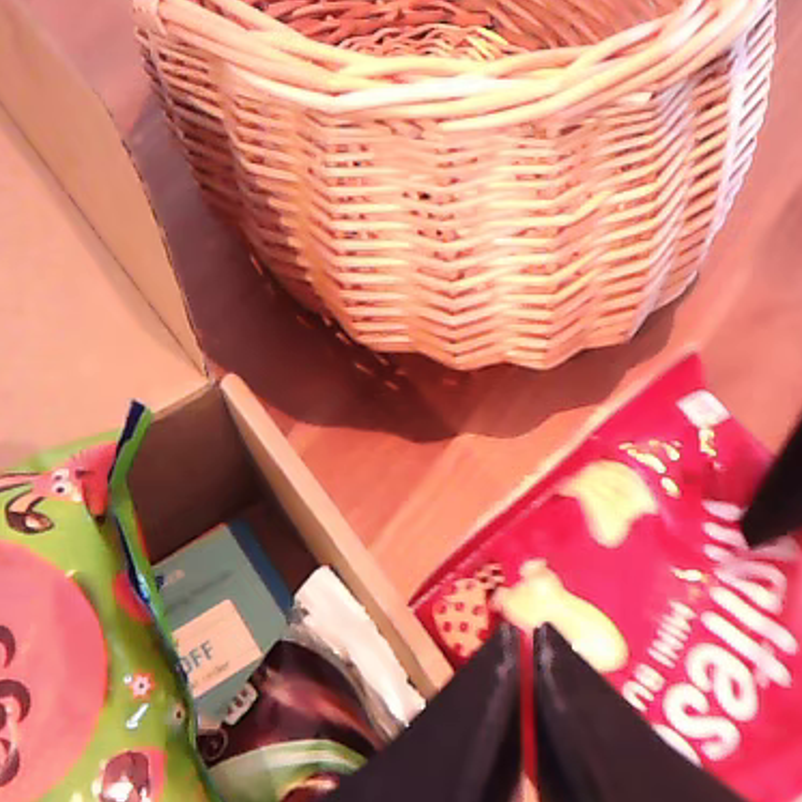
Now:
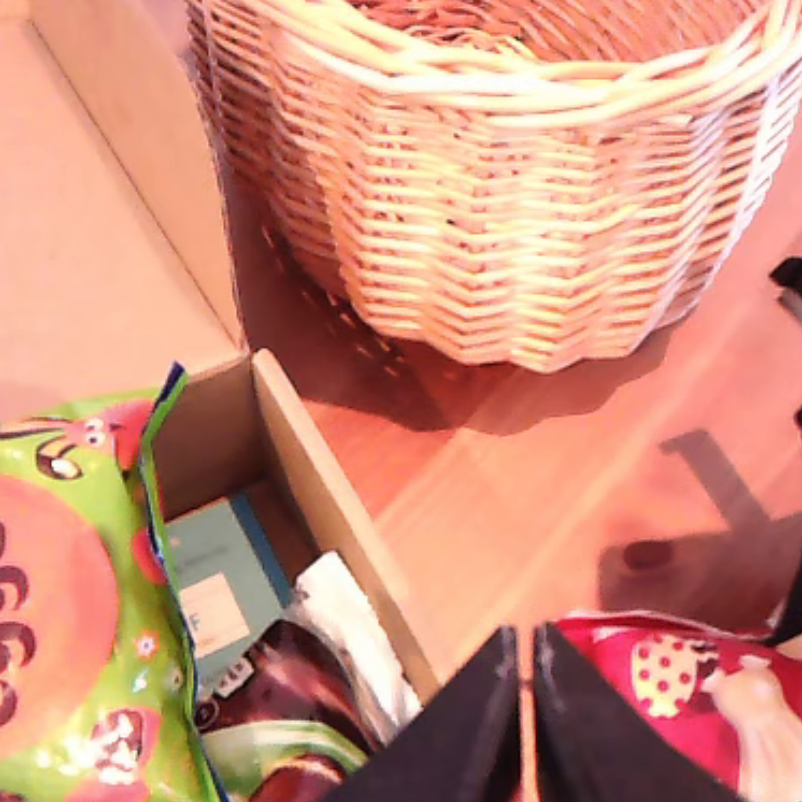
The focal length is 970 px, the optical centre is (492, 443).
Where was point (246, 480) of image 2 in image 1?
[241, 504]
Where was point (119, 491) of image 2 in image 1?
[93, 537]
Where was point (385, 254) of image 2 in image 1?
[363, 272]
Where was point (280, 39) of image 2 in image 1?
[224, 71]
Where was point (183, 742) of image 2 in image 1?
[193, 776]
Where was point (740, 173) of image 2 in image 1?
[717, 141]
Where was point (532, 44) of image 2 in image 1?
[503, 30]
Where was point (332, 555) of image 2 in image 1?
[324, 571]
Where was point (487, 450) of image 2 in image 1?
[491, 451]
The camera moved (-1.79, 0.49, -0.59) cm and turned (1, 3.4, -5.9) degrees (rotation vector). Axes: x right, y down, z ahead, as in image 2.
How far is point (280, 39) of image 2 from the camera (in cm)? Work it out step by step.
Same point in image 1: (224, 71)
Lens distortion: small
Without the rotation = (224, 71) rotated by (-1, -3.4, 5.9) degrees = (203, 55)
Parallax in x = 203 - 280 = -77 px
Pixels from centre = 203 - 492 = -289 px
Depth = (focal length * move right - pixels from centre * move ahead) / parallax = (970 * (-1.79) - (-289) * (-0.59)) / (-77) = (-1736.3 - 170.51) / (-77) = -1906.81 / (-77) = 24.8 cm
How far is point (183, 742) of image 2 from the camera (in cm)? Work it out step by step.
Same point in image 1: (193, 776)
Lens distortion: small
Without the rotation = (193, 776) rotated by (-1, -3.4, 5.9) degrees = (92, 766)
Parallax in x = 92 - 183 = -91 px
Pixels from centre = 92 - 492 = -400 px
Depth = (focal length * move right - pixels from centre * move ahead) / parallax = (970 * (-1.79) - (-400) * (-0.59)) / (-91) = (-1736.3 - 236) / (-91) = -1972.3 / (-91) = 21.7 cm
